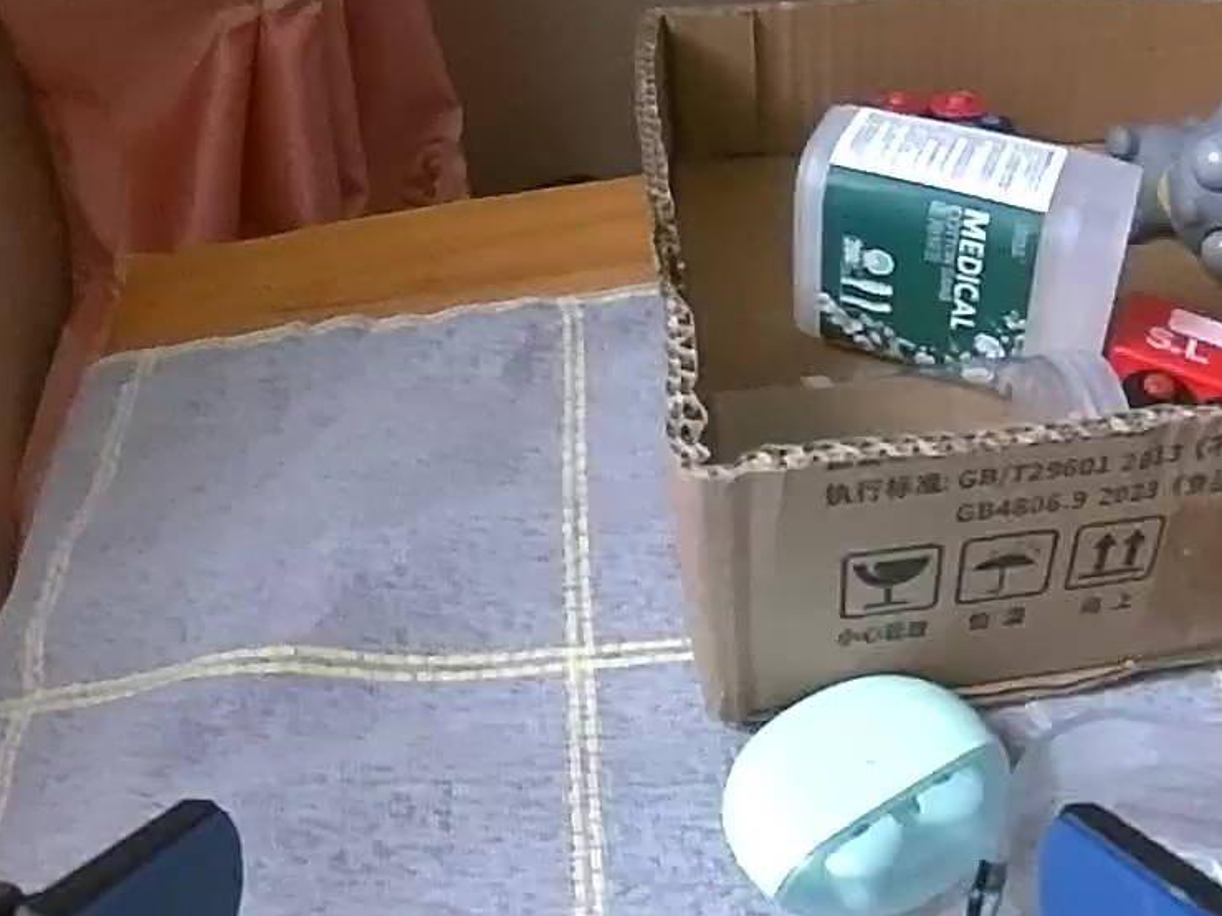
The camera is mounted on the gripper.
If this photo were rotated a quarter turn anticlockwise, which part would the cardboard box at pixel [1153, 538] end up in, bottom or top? top
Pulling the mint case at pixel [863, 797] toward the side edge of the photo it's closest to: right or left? right
